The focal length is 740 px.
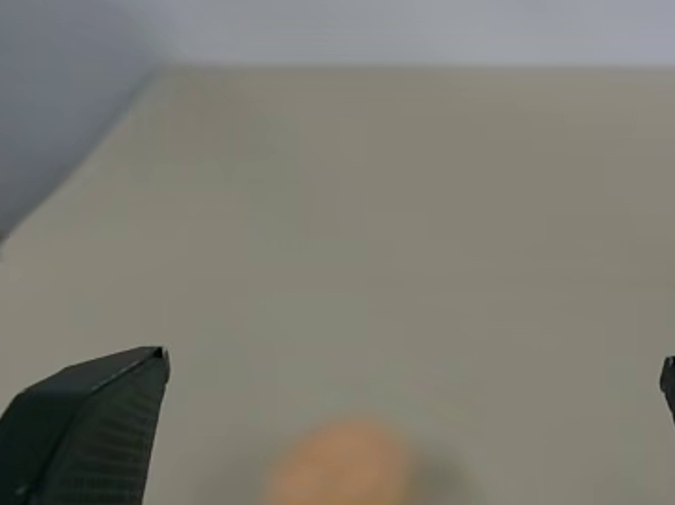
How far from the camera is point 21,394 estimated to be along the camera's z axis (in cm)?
7.7

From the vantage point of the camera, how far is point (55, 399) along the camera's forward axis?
0.07 metres

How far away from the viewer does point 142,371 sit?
0.305 feet

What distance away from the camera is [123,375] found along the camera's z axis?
0.281 ft
